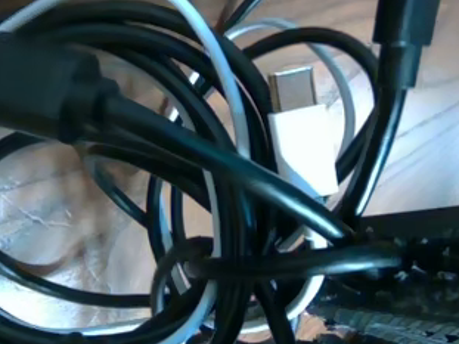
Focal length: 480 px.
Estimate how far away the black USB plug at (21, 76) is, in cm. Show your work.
Real size ~ 1.7 cm
Endpoints: (8, 127), (31, 42)
Size in the image = sqrt((31 - 8)**2 + (127 - 42)**2) = 88 px
Depth = focal length * real size / size in the image = 480 * 1.7 / 88 = 9.3 cm
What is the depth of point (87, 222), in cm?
17.2
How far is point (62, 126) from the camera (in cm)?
9.1
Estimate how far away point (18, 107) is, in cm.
9.1
